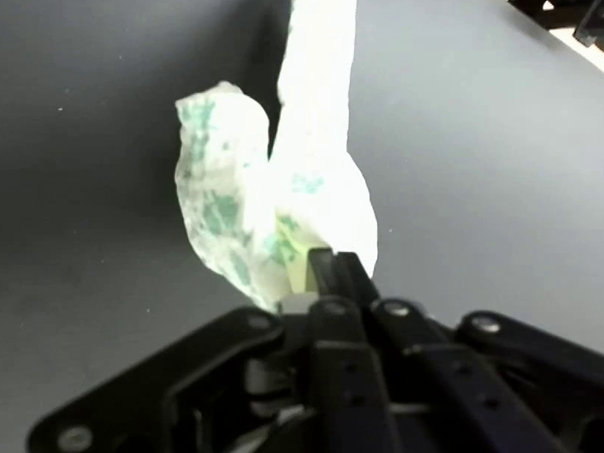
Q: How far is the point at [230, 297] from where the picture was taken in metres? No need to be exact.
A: 0.43 metres.
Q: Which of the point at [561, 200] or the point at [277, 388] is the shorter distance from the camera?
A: Going with the point at [277, 388].
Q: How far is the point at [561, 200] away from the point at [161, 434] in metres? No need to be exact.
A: About 0.48 metres apart.
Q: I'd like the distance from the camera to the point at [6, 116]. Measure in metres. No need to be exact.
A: Roughly 0.34 metres.
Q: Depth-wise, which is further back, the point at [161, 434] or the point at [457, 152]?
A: The point at [457, 152], I'd say.
